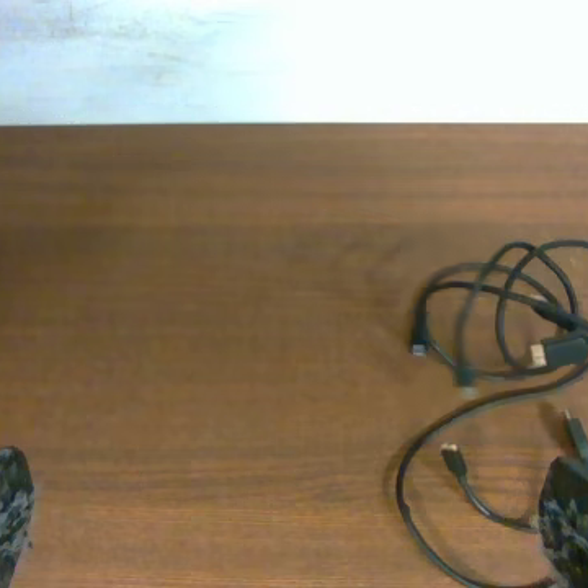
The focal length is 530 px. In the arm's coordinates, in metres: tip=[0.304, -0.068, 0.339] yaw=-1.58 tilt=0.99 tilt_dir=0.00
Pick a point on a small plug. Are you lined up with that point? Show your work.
Small plug: pixel (449, 449)
Where the gripper would land if lowered straight down: (304, 575)
Gap right in the image ≈ 0.120 m
Gap up in the image ≈ 0.093 m
Image right, in the arm's axes = (cos(yaw), sin(yaw)) = (cos(-1.58), sin(-1.58)) = (-0.009, -1.000)
Image up, in the arm's axes = (-sin(yaw), cos(yaw)) = (1.000, -0.009)
Move = gap right × image right + gap up × image up = 0.120 × (-0.009, -1.000) + 0.093 × (1.000, -0.009) = (0.092, -0.121) m
Goal = tip + move = (0.304, -0.068) + (0.092, -0.121) = (0.396, -0.189) m
Distance to move = √(0.092² + (-0.121)²) = 0.152 m
Lined up (within 0.02 m)? 0.152 ≥ 0.02, so no
